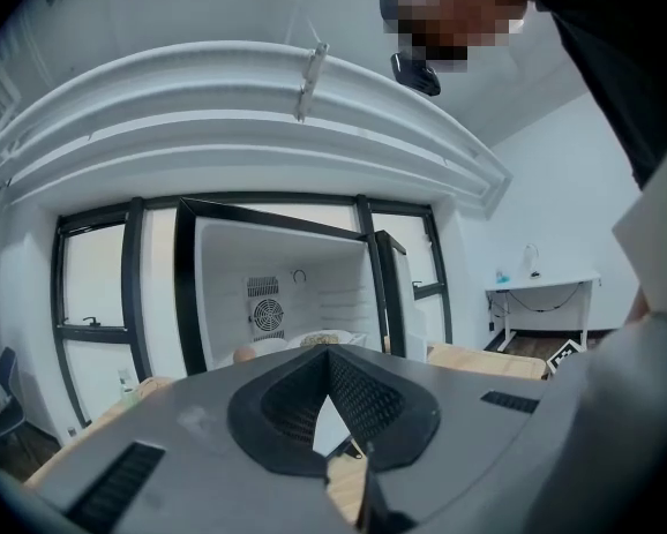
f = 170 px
Give the range difference of the fridge at pixel <295, 301> relative to pixel <249, 383>. I need it in cm. Tell me briefly.
=> The front-to-back separation from pixel <249, 383> back to the fridge at pixel <295, 301> is 43.1 cm.
How far back is pixel <474, 265> relative to pixel <255, 147>, as seen by the camera (cm)? Tell me briefly.
=> The front-to-back separation from pixel <255, 147> back to pixel <474, 265> is 69.6 cm.
Distance from camera: which is greater, pixel <283, 123> or pixel <331, 231>? Tell me briefly.
=> In this photo, of pixel <283, 123> and pixel <331, 231>, the more distant one is pixel <283, 123>.
Please tell me the depth of pixel <477, 281> as seen from the camera. I need it in cm. Tell me briefly.
=> The camera is separated from pixel <477, 281> by 150.4 cm.
What depth does the camera see pixel <211, 200> at (cm)? Tell me briefly.
=> The estimated depth of pixel <211, 200> from the camera is 94.1 cm.
Tell me how far it is between pixel <255, 147> and the fridge at pixel <295, 301>. I need it in cm. Tell me briefly.
=> The vector from pixel <255, 147> to the fridge at pixel <295, 301> has a length of 91.7 cm.
